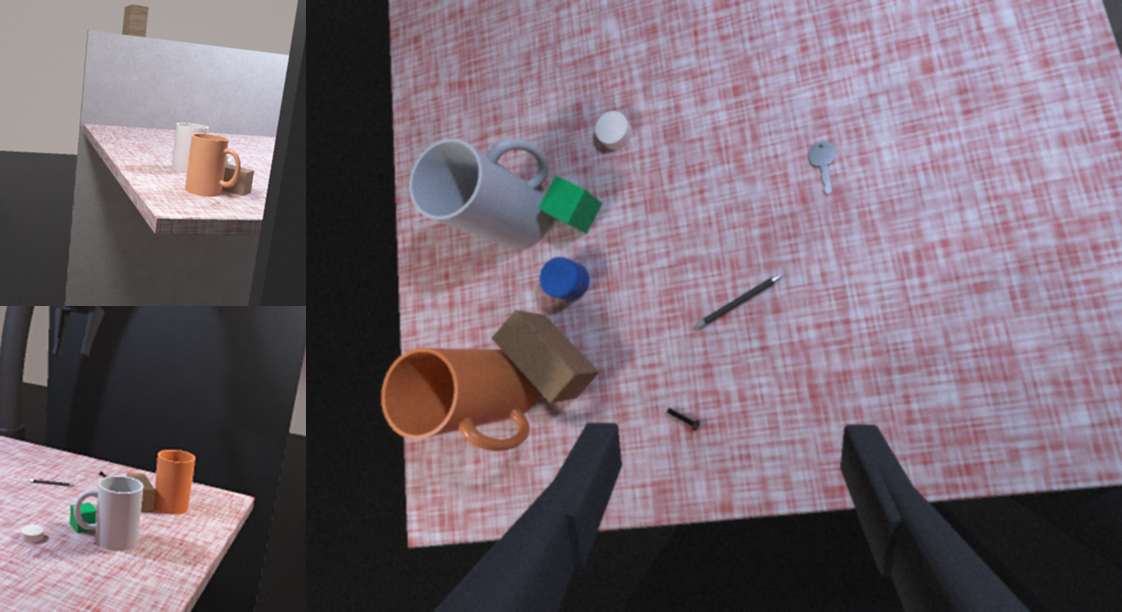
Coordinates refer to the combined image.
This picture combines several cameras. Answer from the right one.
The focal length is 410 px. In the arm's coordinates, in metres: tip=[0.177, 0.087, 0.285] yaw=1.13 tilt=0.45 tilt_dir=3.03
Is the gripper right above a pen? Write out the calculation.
Pen: at (737, 301)
Going straight down, the gripper lands at: (771, 385)
Error right in the picture: about -0.032 m
Error up in the picture: about 0.079 m
Picture right, in the arm's axes = (cos(yaw), sin(yaw)) = (cos(1.13), sin(1.13)) = (0.427, 0.904)
Picture up, in the arm's axes = (-sin(yaw), cos(yaw)) = (-0.904, 0.427)
Move = error right * picture right + error up * picture up = -0.032 * (0.427, 0.904) + 0.079 * (-0.904, 0.427) = (-0.085, 0.005) m
Target = tip + move = (0.177, 0.087) + (-0.085, 0.005) = (0.092, 0.092) m
Length of the move = sqrt((-0.085)^2 + 0.005^2) = 0.085 m
Lined up (within 0.02 m)? 0.085 >= 0.02, so no
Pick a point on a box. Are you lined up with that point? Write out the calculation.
Box: at (545, 356)
Going straight down, the gripper lands at: (771, 385)
Error right in the picture: about -0.207 m
Error up in the picture: about 0.025 m
Picture right, in the arm's axes = (cos(yaw), sin(yaw)) = (cos(1.13), sin(1.13)) = (0.427, 0.904)
Picture up, in the arm's axes = (-sin(yaw), cos(yaw)) = (-0.904, 0.427)
Move = error right * picture right + error up * picture up = -0.207 * (0.427, 0.904) + 0.025 * (-0.904, 0.427) = (-0.111, -0.176) m
Target = tip + move = (0.177, 0.087) + (-0.111, -0.176) = (0.066, -0.089) m
Length of the move = sqrt((-0.111)^2 + (-0.176)^2) = 0.208 m
Lined up (within 0.02 m)? 0.208 >= 0.02, so no
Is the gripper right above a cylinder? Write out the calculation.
Cylinder: at (564, 278)
Going straight down, the gripper lands at: (771, 385)
Error right in the picture: about -0.203 m
Error up in the picture: about 0.102 m
Picture right, in the arm's axes = (cos(yaw), sin(yaw)) = (cos(1.13), sin(1.13)) = (0.427, 0.904)
Picture up, in the arm's axes = (-sin(yaw), cos(yaw)) = (-0.904, 0.427)
Move = error right * picture right + error up * picture up = -0.203 * (0.427, 0.904) + 0.102 * (-0.904, 0.427) = (-0.179, -0.140) m
Target = tip + move = (0.177, 0.087) + (-0.179, -0.140) = (-0.002, -0.053) m
Length of the move = sqrt((-0.179)^2 + (-0.140)^2) = 0.227 m
Lined up (within 0.02 m)? 0.227 >= 0.02, so no
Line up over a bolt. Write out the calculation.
Bolt: at (684, 418)
Going straight down, the gripper lands at: (771, 385)
Error right in the picture: about -0.083 m
Error up in the picture: about -0.033 m
Picture right, in the arm's axes = (cos(yaw), sin(yaw)) = (cos(1.13), sin(1.13)) = (0.427, 0.904)
Picture up, in the arm's axes = (-sin(yaw), cos(yaw)) = (-0.904, 0.427)
Move = error right * picture right + error up * picture up = -0.083 * (0.427, 0.904) + (-0.033) * (-0.904, 0.427) = (-0.006, -0.089) m
Target = tip + move = (0.177, 0.087) + (-0.006, -0.089) = (0.171, -0.002) m
Length of the move = sqrt((-0.006)^2 + (-0.089)^2) = 0.089 m
Lined up before moving (within 0.02 m)? 0.089 >= 0.02, so no
